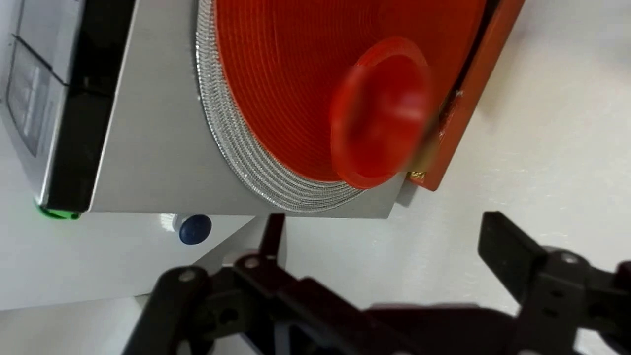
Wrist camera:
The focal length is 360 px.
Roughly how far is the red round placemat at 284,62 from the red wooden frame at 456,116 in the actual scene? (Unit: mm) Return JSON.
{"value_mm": 333}
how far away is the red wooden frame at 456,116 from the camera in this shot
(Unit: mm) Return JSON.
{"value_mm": 547}
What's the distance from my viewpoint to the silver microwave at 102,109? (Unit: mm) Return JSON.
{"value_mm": 248}
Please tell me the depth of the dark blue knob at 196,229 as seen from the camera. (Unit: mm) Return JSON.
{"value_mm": 644}
